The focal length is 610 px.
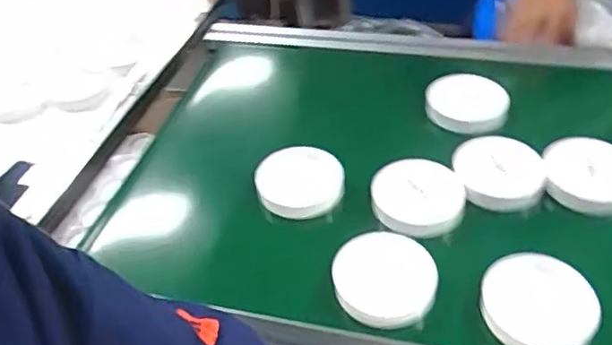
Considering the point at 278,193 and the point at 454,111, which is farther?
the point at 454,111

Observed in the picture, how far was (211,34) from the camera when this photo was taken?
2.691 feet

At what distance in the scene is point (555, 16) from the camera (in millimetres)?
780

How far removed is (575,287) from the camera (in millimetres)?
449

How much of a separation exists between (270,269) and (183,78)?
12.16 inches

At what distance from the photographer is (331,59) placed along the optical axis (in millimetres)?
775

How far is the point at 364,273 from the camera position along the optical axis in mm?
478

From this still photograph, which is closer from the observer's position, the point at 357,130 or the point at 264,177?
the point at 264,177

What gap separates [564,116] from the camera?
76.9cm

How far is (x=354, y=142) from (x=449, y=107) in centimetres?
20.5

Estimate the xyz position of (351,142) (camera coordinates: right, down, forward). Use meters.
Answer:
(0.061, -0.041, 0.807)

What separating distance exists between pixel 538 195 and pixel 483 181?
5.0cm

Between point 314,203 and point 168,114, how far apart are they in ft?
1.257

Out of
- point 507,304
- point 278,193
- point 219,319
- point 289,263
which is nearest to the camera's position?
point 219,319

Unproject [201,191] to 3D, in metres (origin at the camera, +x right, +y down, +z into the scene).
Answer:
(-0.154, 0.028, 0.895)

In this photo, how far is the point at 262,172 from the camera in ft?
1.859

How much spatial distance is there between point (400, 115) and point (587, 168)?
27.5 cm

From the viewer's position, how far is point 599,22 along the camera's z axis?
0.841 metres

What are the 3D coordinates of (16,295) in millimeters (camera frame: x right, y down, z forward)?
(-85, 36, 181)

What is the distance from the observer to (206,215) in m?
0.913

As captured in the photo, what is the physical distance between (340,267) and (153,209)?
1.610ft

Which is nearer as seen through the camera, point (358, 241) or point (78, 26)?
point (358, 241)

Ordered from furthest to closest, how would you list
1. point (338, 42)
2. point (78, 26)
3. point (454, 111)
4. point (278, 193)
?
point (78, 26) → point (338, 42) → point (454, 111) → point (278, 193)
